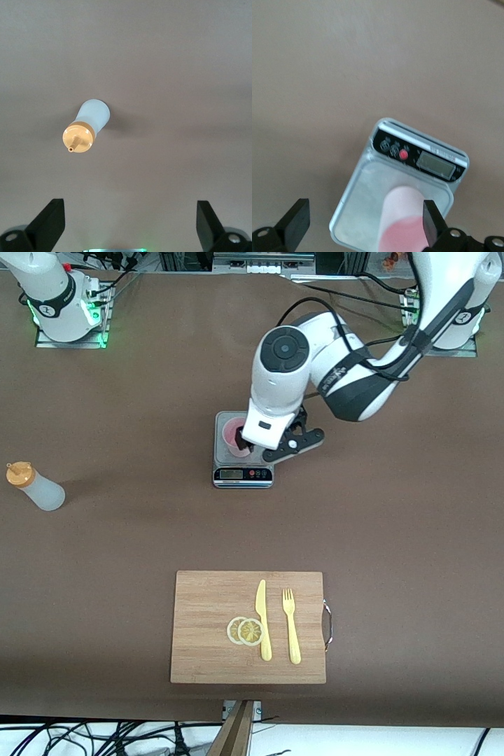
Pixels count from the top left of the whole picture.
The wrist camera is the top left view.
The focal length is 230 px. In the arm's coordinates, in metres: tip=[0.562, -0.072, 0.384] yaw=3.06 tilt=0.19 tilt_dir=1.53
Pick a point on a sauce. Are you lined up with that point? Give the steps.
Sauce: pixel (87, 124)
Where the gripper would land: (139, 98)
Gap right in the picture: about -0.091 m
Gap up in the picture: about -0.017 m
Picture right, in the arm's axes = (cos(yaw), sin(yaw)) = (cos(3.06), sin(3.06)) = (-0.997, 0.082)
Picture up, in the arm's axes = (-sin(yaw), cos(yaw)) = (-0.082, -0.997)
Move = gap right * picture right + gap up * picture up = -0.091 * (-0.997, 0.082) + (-0.017) * (-0.082, -0.997) = (0.092, 0.009) m
Target = tip + move = (0.562, -0.072) + (0.092, 0.009) = (0.654, -0.063) m
Length of the move = sqrt(0.092^2 + 0.009^2) = 0.092 m
Lined up (within 0.02 m)? 0.092 >= 0.02, so no
